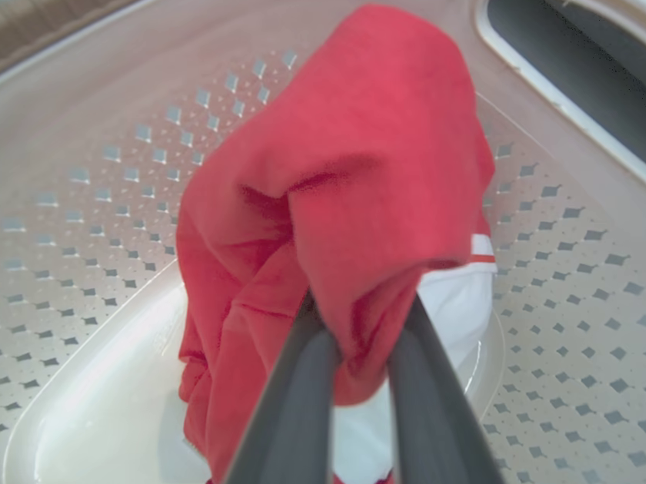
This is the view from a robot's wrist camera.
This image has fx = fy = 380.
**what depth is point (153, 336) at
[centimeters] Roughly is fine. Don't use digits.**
twenty-two centimetres

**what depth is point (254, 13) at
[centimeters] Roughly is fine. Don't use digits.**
thirteen centimetres

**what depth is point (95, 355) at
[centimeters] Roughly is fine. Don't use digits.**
twenty-one centimetres

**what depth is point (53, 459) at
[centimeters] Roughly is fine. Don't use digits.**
twenty centimetres

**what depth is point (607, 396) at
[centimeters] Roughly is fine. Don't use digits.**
thirteen centimetres

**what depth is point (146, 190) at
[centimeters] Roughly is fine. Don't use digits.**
seventeen centimetres

